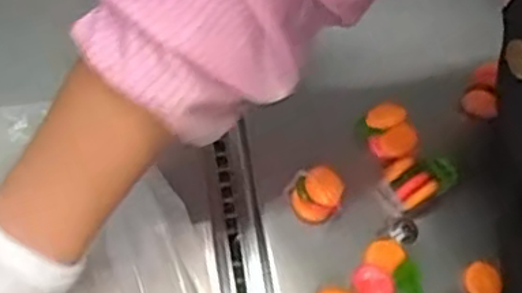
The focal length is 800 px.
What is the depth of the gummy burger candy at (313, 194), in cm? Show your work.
Endpoints: (316, 165), (316, 224)
True size ≈ 4.2 cm
Size in the image = 224 − 165 = 59 px
Depth = focal length × true size ÷ size in the image = 800 × 4.2 ÷ 59 = 56.9 cm
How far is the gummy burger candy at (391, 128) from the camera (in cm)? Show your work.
Endpoints: (380, 103), (398, 158)
True size ≈ 4.3 cm
Size in the image = √((398 − 380)² + (158 − 103)²) = 58 px
Depth = focal length × true size ÷ size in the image = 800 × 4.3 ÷ 58 = 59.3 cm
